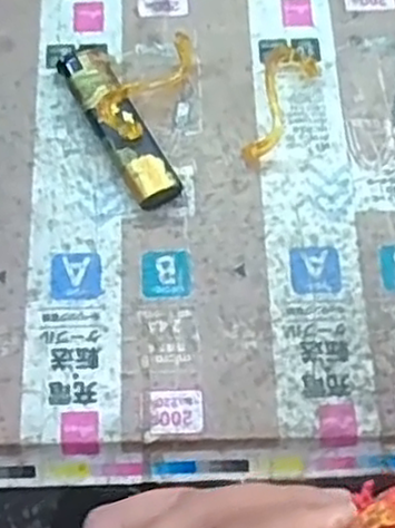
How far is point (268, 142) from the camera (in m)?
0.343
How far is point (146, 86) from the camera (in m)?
0.335
